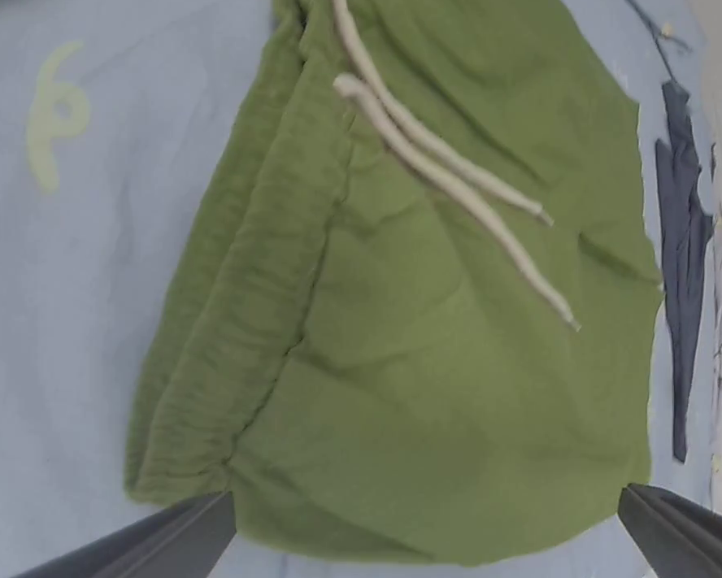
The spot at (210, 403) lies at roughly 0.128m from the camera.
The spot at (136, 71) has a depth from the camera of 0.139m.
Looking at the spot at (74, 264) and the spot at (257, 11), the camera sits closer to the spot at (74, 264).
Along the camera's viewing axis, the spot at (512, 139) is 0.233m out.
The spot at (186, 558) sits 0.075m from the camera.
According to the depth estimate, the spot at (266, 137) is 0.134m from the camera.
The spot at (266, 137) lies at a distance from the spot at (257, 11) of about 0.083m.
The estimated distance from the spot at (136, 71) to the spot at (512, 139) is 0.198m.
